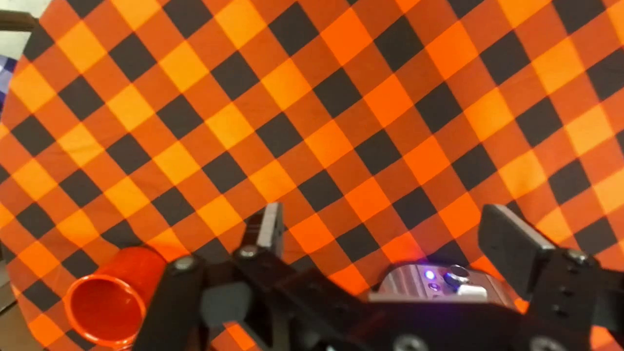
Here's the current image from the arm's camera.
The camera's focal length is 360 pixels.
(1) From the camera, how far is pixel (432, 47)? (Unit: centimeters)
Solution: Approximately 36.9 cm
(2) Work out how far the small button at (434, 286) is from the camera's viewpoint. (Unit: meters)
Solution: Approximately 0.390 m
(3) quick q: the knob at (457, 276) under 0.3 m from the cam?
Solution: No
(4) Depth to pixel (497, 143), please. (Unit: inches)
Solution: Approximately 15.5 in
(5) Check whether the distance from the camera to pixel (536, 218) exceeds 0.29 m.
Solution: Yes
